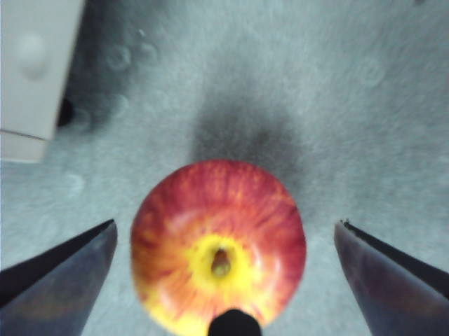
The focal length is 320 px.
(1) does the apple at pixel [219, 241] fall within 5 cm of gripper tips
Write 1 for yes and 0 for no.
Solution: 1
